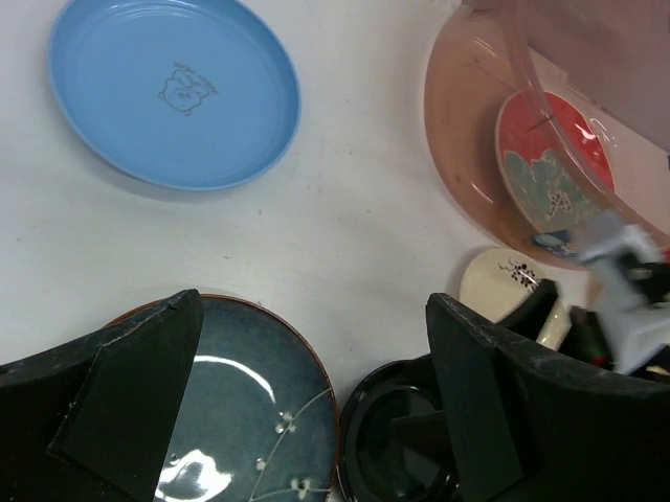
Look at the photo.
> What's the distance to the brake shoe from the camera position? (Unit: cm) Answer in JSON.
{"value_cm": null}
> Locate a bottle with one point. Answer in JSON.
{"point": null}
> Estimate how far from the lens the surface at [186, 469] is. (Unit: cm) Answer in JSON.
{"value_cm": 29}
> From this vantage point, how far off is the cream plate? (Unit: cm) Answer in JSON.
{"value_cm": 47}
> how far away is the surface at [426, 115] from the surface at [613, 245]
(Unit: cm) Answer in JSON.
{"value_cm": 32}
